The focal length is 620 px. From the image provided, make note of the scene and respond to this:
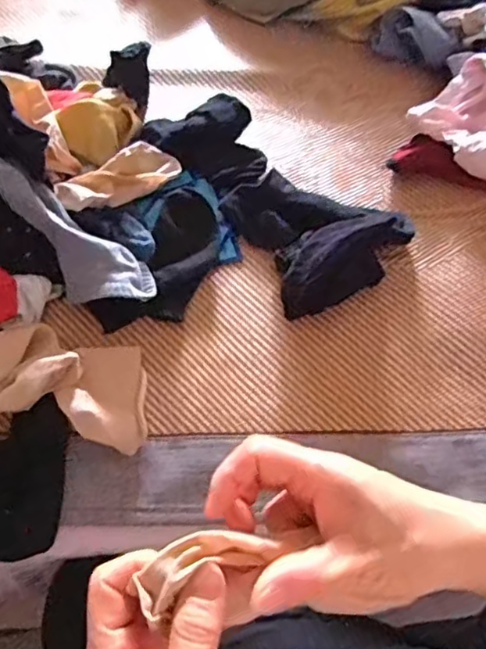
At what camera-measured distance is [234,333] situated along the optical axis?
0.550 metres

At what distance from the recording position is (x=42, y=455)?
1.603 ft

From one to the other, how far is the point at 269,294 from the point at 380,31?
0.378 meters

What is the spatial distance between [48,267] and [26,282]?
2.3cm

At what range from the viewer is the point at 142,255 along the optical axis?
0.559m

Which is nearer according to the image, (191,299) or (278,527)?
(278,527)

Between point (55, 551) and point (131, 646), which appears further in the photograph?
point (55, 551)

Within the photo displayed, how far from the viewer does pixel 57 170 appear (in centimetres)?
56.5

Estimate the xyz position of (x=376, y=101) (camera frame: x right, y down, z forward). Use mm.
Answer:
(150, -252, 706)

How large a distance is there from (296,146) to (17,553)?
477 mm

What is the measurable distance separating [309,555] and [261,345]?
0.263 metres

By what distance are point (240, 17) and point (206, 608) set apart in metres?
0.692

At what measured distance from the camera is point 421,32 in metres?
0.713

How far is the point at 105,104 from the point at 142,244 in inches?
6.61

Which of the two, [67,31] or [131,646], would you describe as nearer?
[131,646]

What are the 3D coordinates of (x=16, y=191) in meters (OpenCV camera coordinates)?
(-0.185, -0.109, 0.499)

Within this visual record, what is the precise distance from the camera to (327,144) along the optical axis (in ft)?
2.218

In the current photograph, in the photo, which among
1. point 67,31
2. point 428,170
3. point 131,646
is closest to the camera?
point 131,646

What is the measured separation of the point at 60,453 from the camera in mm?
493

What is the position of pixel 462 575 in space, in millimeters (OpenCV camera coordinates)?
(103, 119, 305)

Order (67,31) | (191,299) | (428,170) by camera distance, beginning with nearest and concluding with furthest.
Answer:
(191,299) < (428,170) < (67,31)

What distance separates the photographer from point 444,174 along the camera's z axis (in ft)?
2.079

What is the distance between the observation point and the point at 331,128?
0.691 m
